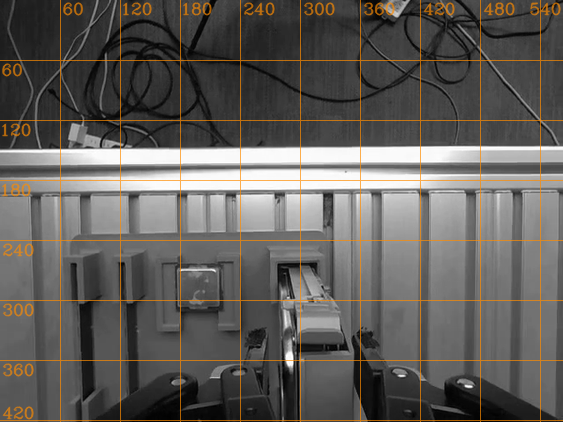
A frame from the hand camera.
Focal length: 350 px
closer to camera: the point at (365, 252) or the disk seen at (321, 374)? disk seen at (321, 374)
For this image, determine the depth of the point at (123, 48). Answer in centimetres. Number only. 109
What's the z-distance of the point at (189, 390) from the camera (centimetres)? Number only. 10
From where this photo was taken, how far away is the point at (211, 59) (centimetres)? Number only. 109
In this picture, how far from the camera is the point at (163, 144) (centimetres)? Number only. 110
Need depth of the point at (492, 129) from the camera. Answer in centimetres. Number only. 112
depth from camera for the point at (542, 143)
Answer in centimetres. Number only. 113
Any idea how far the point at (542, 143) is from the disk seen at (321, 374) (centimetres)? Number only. 134
